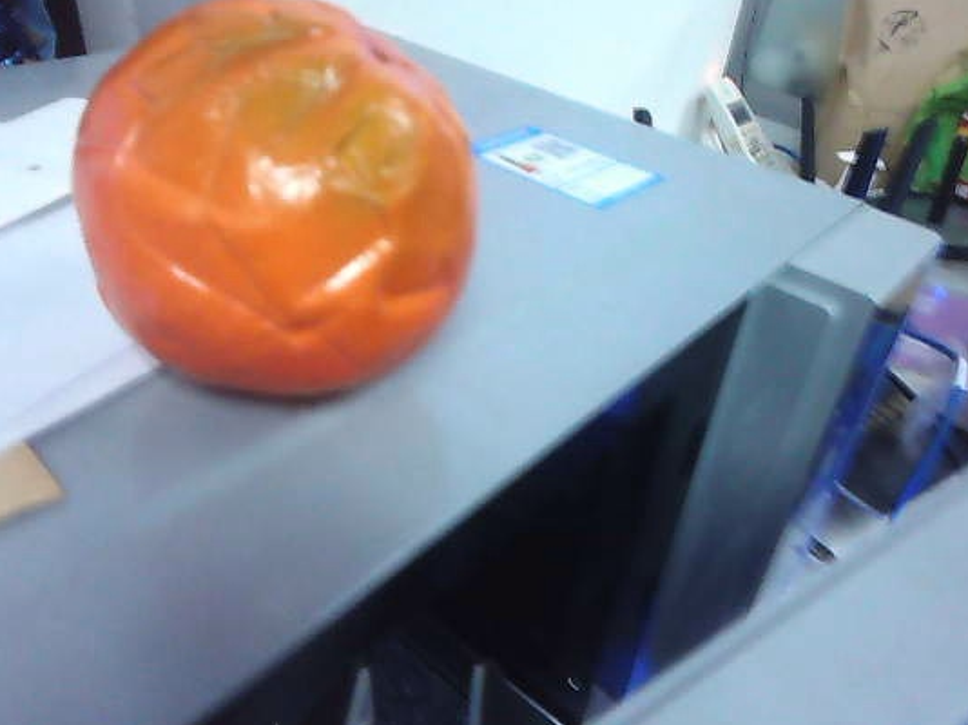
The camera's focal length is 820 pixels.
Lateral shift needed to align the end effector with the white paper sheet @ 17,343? Left 0.093 metres.
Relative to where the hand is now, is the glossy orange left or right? Left.
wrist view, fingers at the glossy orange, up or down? Up.
